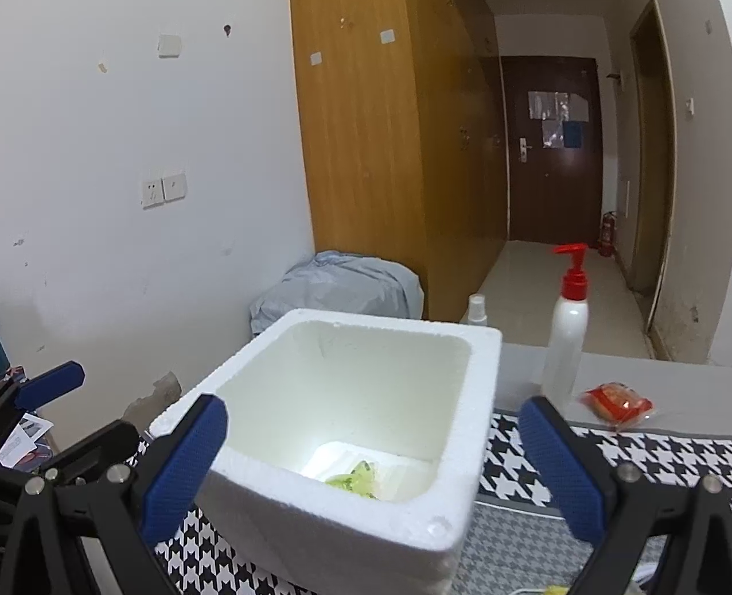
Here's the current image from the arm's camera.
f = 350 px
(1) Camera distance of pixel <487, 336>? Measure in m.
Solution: 0.235
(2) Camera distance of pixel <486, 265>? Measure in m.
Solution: 2.681
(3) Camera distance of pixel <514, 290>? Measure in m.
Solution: 2.455
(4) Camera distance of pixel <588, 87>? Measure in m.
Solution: 2.521
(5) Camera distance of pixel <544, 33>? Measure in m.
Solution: 2.486
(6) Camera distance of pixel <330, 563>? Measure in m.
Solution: 0.143
